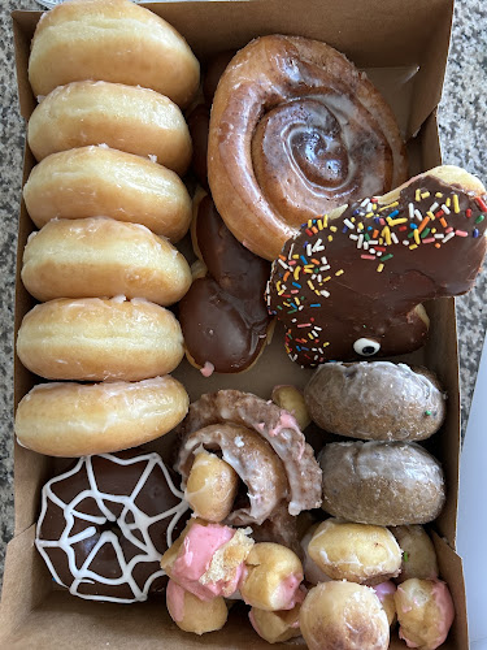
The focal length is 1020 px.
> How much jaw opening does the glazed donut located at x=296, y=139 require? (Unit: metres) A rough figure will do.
0.12 metres.
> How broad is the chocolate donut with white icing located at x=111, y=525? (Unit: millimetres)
91 millimetres.
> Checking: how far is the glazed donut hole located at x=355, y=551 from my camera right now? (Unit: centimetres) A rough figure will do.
53 centimetres.
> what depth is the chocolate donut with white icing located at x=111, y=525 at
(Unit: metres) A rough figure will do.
0.59 metres.
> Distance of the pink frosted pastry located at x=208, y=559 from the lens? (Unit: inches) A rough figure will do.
21 inches.
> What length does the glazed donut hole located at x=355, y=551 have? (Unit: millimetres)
49 millimetres.
